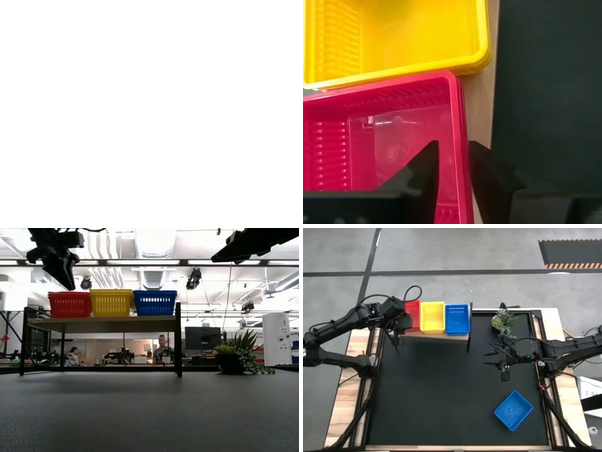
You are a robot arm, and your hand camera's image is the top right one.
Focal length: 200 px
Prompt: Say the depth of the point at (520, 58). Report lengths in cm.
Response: Close to 29.6 centimetres.

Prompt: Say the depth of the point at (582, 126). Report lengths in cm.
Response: Roughly 27.2 centimetres.

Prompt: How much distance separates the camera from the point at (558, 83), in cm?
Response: The point at (558, 83) sits about 28.1 centimetres away.

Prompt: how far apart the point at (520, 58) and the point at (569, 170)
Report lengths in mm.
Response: I get 163 millimetres.

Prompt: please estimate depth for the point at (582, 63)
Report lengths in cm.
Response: That's 27.5 centimetres.

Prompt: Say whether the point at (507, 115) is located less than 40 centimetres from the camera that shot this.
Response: yes

